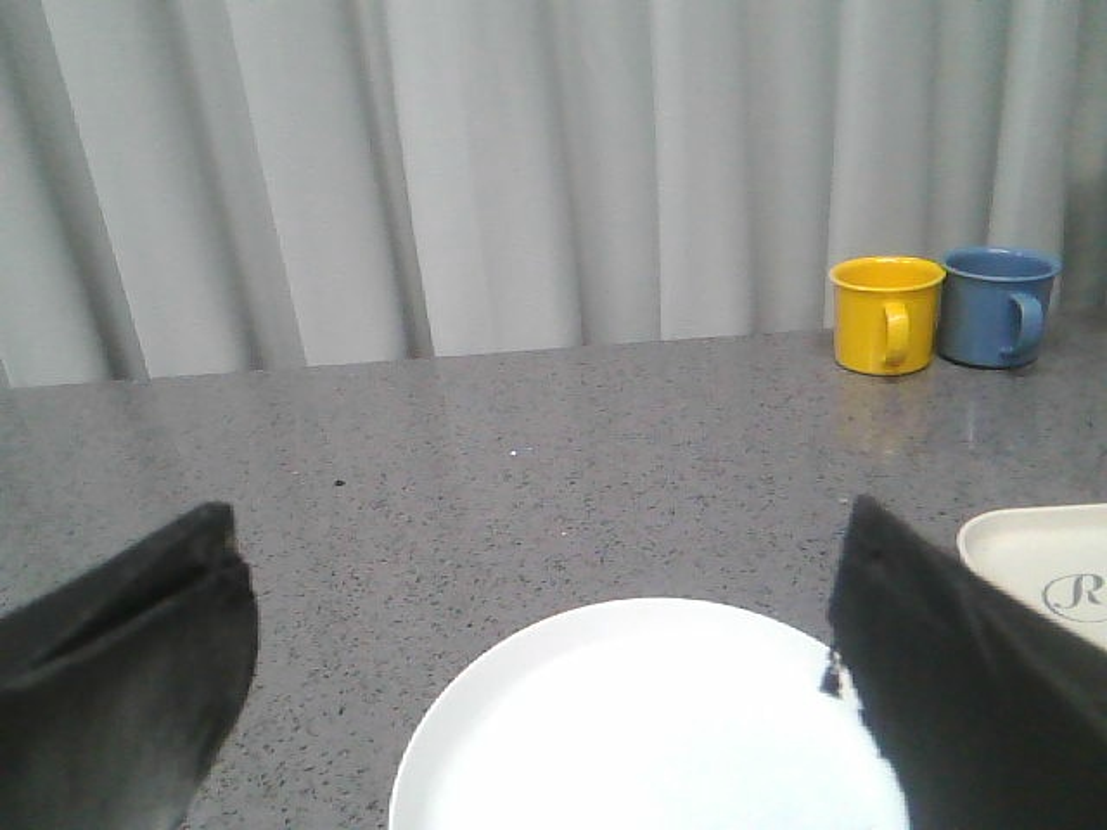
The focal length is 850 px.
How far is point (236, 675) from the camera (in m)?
0.093
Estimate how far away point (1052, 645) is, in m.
0.071
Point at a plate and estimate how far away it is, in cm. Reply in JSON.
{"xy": [628, 713], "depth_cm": 34.8}
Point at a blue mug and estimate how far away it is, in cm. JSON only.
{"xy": [997, 289], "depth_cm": 57.3}
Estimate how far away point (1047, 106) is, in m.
0.617
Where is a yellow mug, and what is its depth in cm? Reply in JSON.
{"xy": [886, 294], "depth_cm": 57.7}
